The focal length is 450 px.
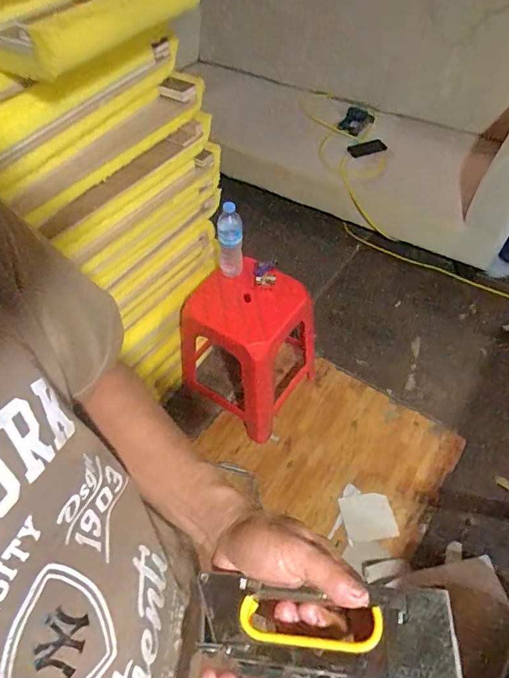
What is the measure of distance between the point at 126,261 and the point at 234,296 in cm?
34.7

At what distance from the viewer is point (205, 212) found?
1147 millimetres

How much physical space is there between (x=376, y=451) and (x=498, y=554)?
41.8cm

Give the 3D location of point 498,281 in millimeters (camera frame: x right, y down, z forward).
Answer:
(970, -227, 1784)

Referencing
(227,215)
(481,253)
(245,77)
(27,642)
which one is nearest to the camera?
(27,642)

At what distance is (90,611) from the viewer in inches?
11.61

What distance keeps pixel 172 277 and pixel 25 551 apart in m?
1.029

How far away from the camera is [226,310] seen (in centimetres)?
121.9

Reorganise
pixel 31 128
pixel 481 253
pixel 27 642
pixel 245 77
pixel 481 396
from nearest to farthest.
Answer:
pixel 27 642 < pixel 31 128 < pixel 481 396 < pixel 481 253 < pixel 245 77

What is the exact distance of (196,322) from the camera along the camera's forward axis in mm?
1245

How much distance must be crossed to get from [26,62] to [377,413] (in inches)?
52.60

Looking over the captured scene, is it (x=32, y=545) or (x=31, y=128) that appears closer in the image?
(x=32, y=545)

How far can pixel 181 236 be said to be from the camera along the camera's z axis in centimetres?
112.7

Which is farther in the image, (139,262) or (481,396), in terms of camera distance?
(481,396)

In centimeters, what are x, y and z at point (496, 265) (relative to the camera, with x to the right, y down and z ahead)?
(108.5, -33.2, 201.6)

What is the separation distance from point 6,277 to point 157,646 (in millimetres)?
282

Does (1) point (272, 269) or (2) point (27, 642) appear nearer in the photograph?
(2) point (27, 642)

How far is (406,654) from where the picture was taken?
10.91 inches

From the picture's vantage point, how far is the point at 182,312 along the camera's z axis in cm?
128.0

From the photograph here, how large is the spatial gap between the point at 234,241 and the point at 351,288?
107.8 cm

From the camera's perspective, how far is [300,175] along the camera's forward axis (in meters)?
2.125

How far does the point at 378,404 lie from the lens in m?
1.550

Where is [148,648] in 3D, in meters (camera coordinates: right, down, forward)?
(-0.076, 0.223, 0.322)
